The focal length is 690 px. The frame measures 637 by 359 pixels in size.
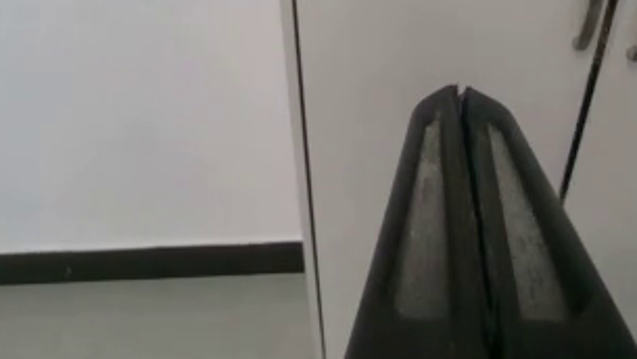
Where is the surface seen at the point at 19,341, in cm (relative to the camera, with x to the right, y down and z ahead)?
(-48.2, 26.2, 118.8)

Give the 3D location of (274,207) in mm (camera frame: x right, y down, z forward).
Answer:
(-68, 45, 1142)

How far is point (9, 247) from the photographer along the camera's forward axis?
120.1cm

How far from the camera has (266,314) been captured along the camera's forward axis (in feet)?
3.887

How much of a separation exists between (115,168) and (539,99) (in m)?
0.695

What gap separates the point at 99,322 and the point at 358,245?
2.091 feet

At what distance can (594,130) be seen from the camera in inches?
25.15

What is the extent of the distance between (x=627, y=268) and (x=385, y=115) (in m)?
0.408

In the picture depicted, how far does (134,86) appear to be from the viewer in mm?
967

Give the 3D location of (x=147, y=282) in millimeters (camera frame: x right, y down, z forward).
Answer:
(-294, 179, 1245)

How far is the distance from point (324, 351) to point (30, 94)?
21.08 inches

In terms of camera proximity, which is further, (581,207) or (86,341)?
(86,341)

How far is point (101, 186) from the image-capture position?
1103mm

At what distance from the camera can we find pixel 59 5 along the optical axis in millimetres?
880

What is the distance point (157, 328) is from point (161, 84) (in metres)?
0.443

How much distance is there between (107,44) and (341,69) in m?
0.468

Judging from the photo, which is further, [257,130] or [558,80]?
[257,130]

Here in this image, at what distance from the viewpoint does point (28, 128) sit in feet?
3.355

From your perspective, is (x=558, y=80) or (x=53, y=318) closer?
(x=558, y=80)

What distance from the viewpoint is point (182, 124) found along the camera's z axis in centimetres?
101.5

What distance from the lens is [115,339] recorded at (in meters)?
1.176
